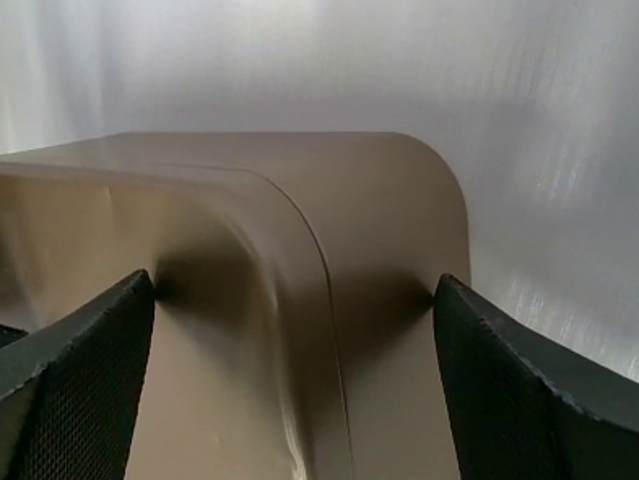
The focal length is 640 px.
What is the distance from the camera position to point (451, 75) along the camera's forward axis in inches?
6.02

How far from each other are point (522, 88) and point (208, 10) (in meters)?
0.113

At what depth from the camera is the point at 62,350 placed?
9.4cm

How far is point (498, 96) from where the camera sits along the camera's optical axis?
0.146 metres

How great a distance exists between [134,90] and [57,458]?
0.619 feet

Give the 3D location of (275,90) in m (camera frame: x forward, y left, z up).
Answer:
(0.196, 0.014, 0.047)

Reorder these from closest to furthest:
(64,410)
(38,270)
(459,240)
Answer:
1. (64,410)
2. (459,240)
3. (38,270)

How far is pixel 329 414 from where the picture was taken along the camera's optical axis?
131mm

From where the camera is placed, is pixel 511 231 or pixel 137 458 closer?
pixel 511 231

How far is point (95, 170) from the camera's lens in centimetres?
16.2

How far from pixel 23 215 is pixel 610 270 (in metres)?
0.163

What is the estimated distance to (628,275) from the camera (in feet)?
0.452

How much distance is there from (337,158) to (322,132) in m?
0.034

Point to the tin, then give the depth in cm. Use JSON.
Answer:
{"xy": [269, 226], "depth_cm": 12.4}

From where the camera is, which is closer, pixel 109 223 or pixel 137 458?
pixel 109 223

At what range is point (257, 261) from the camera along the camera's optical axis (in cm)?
12.1

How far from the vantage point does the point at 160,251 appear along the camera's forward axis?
14.3cm

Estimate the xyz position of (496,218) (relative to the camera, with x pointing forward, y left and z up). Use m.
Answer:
(0.156, -0.043, 0.005)
